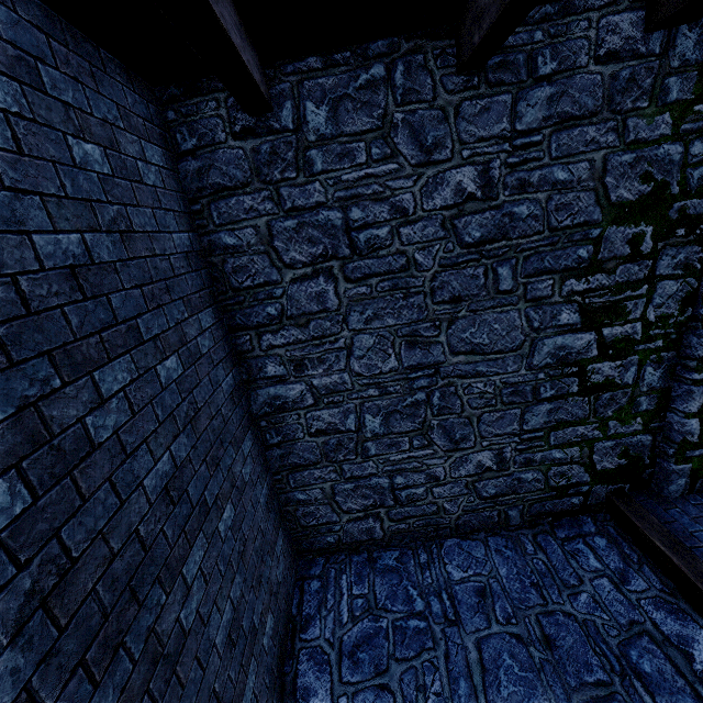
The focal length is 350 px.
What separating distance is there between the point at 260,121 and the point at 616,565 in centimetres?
645

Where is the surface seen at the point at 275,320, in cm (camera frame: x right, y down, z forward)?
(-88, -36, 405)

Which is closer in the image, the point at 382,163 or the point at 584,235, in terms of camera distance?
the point at 382,163

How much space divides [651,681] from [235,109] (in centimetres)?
667

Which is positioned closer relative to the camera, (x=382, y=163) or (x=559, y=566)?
(x=382, y=163)

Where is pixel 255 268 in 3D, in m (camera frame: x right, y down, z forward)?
(-1.05, -0.91, 3.86)

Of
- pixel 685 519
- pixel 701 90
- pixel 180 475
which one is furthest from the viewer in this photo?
pixel 685 519

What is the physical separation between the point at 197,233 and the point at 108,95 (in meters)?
1.30

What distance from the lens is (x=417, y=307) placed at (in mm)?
4031

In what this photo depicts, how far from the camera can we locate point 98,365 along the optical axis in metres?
2.02

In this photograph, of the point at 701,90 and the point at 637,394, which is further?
the point at 637,394

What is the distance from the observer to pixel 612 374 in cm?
434

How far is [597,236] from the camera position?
3.82 metres

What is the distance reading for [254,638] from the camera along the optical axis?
10.9 ft

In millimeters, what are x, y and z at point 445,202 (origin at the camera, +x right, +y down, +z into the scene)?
(984, -1559, 3682)

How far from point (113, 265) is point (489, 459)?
15.2 ft

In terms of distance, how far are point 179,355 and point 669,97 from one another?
204 inches

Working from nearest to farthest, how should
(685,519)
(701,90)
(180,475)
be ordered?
(180,475) < (701,90) < (685,519)

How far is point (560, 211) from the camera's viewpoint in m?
3.73

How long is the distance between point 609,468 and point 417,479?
8.57 feet

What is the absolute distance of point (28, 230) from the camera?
172 centimetres

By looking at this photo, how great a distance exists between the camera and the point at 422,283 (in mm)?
3947

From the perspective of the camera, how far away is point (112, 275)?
89.4 inches
